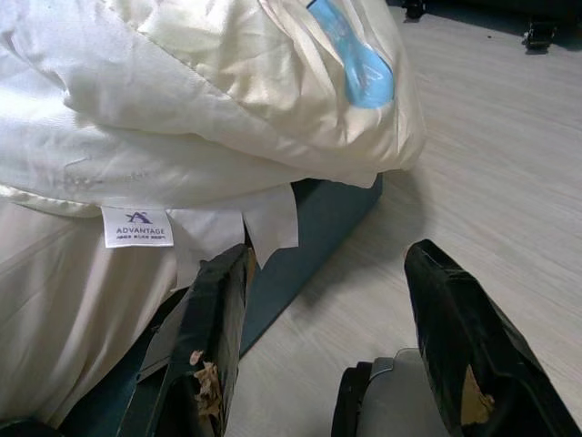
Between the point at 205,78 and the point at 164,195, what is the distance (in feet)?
0.283

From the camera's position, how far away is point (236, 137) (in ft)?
0.667

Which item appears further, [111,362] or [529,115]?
[529,115]

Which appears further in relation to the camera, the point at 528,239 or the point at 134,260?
the point at 528,239

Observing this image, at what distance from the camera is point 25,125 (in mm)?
182

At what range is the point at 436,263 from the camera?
3.48 inches

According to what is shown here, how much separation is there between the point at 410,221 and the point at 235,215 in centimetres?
38.8

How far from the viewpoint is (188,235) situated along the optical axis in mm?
253

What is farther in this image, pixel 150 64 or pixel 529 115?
pixel 529 115

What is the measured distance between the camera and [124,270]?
28.2 cm

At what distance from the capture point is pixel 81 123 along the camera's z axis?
0.182 m

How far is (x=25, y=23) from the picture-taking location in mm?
148

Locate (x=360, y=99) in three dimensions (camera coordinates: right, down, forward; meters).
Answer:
(0.046, -0.078, 0.246)

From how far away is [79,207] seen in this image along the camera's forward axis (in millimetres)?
229

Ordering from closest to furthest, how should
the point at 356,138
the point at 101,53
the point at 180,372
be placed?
the point at 180,372
the point at 101,53
the point at 356,138

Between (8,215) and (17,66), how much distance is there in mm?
97

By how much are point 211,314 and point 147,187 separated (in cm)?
16.7

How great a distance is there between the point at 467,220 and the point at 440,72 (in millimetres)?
361

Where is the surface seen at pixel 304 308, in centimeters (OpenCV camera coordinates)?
(1.9, 14.2, 56.6)

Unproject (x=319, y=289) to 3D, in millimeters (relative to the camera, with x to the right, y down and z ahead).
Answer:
(43, 114, 573)

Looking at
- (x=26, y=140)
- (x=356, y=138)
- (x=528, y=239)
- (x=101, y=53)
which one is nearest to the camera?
(x=101, y=53)

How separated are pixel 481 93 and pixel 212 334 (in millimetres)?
768

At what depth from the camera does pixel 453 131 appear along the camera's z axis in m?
0.656
